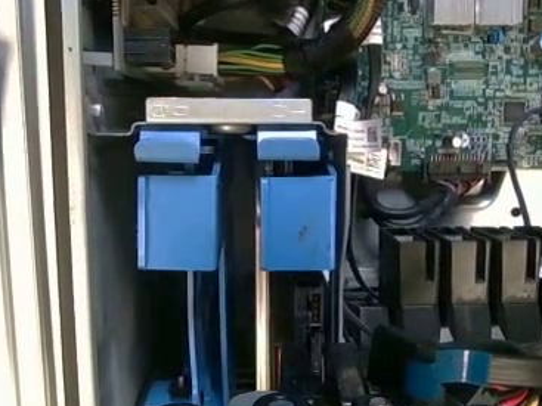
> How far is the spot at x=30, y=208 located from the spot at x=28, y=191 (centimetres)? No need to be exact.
That's roughly 1 cm.
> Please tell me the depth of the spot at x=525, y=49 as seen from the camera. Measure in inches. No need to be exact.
11 in from the camera.
